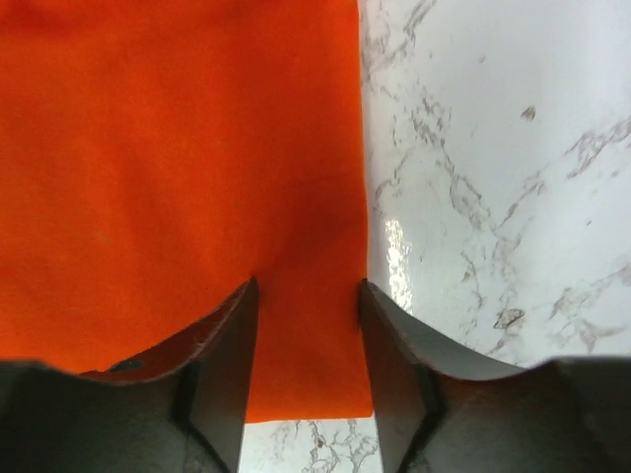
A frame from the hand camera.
What distance separates the surface at <356, 165> from the camera? -> It's about 14.3 cm away.
Based on this photo, what's the distance between the surface at <351, 23> and the surface at <554, 52>? -> About 7.8 cm, straight-line.
How far away does the surface at <426, 223> sit from the point where this was shot? -> Looks like 15.4 cm.
Depth of the surface at <554, 52> from the viewer? -> About 14.4 cm.
What's the distance from my viewpoint to the surface at <351, 23>? -> Depth: 13.8 cm.
does the surface at <455, 296> exceed 30 cm in distance from the camera -> Nope.
What's the distance from my viewpoint to the surface at <490, 328>? -> Around 15.9 cm.
What distance separates the surface at <71, 246> from the camera? -> The depth is 14.3 cm.
